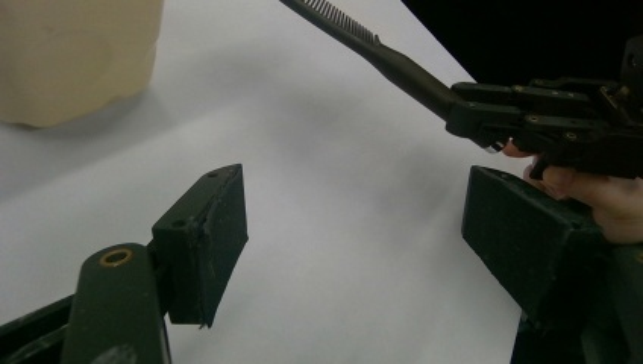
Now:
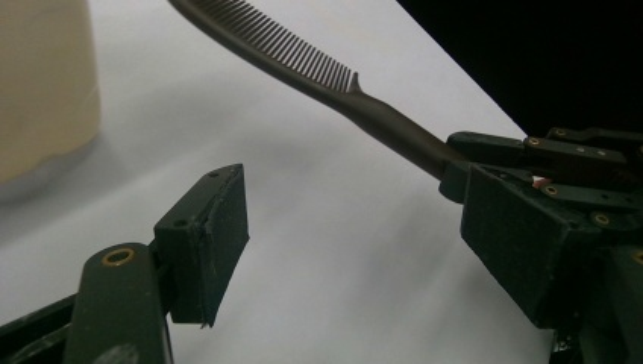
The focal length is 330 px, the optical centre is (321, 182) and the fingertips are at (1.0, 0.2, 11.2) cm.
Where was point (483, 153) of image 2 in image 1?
[479, 97]
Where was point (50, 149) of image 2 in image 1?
[116, 92]
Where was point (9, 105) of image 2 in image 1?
[104, 45]
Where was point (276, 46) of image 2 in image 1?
[316, 5]
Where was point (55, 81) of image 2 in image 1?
[137, 29]
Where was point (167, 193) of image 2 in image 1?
[206, 139]
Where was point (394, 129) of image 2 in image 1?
[411, 76]
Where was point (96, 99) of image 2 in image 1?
[153, 56]
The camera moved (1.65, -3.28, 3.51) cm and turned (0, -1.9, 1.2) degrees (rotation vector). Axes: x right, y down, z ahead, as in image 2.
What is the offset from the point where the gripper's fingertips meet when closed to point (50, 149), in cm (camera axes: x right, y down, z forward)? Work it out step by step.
In image 1: (116, 92)
Lens distortion: small
Corrected for the turn = (116, 92) rotated by (0, 1.9, -1.2) degrees = (129, 98)
Parallax in x = 129 − 50 = 79 px
Pixels from centre = 129 − 321 = -192 px
Depth = (focal length × move right − pixels from centre × move ahead) / parallax = (330 × 1.65 − (-192) × 3.51) / 79 = (544.5 − (-673.92)) / 79 = 1218.42 / 79 = 15.4 cm
Right of the camera ≈ -12.8 cm
Down from the camera ≈ -1.6 cm
Offset = (right, down, depth) − fingertips = (-12.8, -1.6, 15.4) − (1.0, 0.2, 11.2) = (-13.8, -1.8, 4.2) cm
Would closing now pinch that exact spot? no
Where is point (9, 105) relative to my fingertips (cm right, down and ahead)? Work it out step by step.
In image 1: (104, 45)
Lens distortion: small
Corrected for the turn = (104, 45) rotated by (0, 1.9, -1.2) degrees = (117, 52)
Parallax in x = 117 − 9 = 108 px
Pixels from centre = 117 − 321 = -204 px
Depth = (focal length × move right − pixels from centre × move ahead) / parallax = (330 × 1.65 − (-204) × 3.51) / 108 = (544.5 − (-716.04)) / 108 = 1260.54 / 108 = 11.7 cm
Right of the camera ≈ -11.2 cm
Down from the camera ≈ -2.8 cm
Offset = (right, down, depth) − fingertips = (-11.2, -2.8, 11.7) − (1.0, 0.2, 11.2) = (-12.2, -3.0, 0.5) cm
Would closing now pinch that exact spot? no
